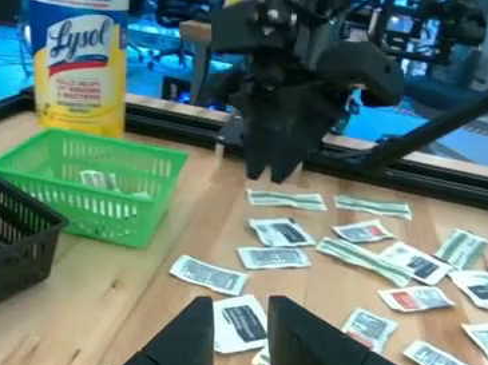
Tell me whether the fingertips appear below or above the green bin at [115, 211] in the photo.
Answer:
Below
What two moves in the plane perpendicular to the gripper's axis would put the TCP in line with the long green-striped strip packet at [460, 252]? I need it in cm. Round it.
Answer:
26cm right, 11cm down
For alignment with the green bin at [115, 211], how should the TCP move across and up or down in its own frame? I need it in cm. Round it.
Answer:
8cm left, 4cm down
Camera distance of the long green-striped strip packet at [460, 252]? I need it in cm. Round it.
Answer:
Around 45cm
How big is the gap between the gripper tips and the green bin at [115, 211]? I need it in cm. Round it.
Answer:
Around 27cm
